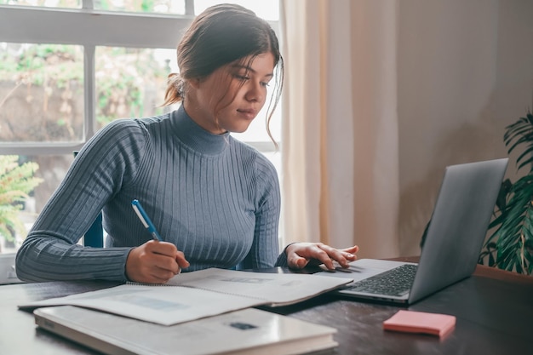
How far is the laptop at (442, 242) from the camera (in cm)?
111.6
